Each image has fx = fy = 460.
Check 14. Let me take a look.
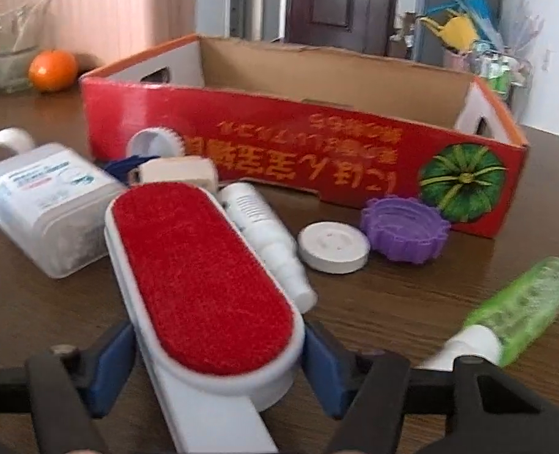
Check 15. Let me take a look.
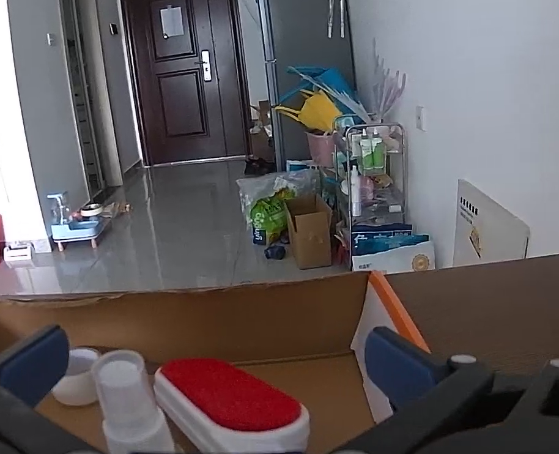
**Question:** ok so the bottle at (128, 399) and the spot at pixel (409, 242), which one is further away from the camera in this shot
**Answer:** The spot at pixel (409, 242)

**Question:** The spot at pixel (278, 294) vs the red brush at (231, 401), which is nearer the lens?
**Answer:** The red brush at (231, 401)

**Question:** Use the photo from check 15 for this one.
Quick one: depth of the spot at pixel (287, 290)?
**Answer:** Approx. 13 inches

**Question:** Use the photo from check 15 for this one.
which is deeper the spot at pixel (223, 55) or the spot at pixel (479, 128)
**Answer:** The spot at pixel (223, 55)

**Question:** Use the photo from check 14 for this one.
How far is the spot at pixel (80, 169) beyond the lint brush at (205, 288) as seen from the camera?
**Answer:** Approx. 4 inches

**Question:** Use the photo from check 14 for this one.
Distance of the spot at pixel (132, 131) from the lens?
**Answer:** Approx. 13 inches

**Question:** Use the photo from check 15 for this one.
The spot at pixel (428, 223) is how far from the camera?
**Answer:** Approx. 67 inches

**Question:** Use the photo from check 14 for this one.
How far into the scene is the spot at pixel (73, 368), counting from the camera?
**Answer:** Approx. 4 inches

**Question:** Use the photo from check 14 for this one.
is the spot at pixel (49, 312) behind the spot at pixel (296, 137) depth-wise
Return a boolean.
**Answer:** False

